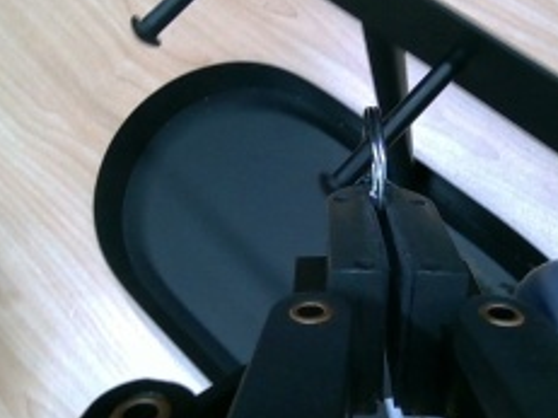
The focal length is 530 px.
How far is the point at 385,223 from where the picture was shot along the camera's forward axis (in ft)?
0.313

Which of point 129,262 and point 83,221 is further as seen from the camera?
point 83,221

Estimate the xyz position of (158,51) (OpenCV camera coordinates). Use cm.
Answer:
(-8.1, -10.7, 36.7)

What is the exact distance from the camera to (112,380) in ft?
1.004

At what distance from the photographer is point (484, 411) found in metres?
0.062

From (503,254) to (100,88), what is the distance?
281 mm

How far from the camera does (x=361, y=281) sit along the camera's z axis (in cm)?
7.7

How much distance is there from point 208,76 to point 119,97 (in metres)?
0.079

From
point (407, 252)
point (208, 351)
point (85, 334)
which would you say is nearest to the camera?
point (407, 252)

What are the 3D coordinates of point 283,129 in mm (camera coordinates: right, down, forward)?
(4, -48, 322)

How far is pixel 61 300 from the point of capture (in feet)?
1.081

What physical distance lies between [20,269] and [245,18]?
8.51 inches

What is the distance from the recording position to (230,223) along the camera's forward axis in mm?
313

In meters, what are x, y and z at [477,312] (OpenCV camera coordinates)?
(0.028, 0.014, 0.070)

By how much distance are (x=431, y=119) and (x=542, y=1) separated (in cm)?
10.4

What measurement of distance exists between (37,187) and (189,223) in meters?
0.113

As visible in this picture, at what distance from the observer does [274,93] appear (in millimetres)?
328

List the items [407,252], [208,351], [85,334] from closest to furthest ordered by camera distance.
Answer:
1. [407,252]
2. [208,351]
3. [85,334]

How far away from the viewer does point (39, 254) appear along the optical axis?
34.3cm

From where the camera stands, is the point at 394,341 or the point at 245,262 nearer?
the point at 394,341

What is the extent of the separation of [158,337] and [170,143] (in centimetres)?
11.9

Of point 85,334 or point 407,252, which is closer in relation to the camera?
point 407,252

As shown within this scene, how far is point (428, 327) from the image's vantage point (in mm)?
76
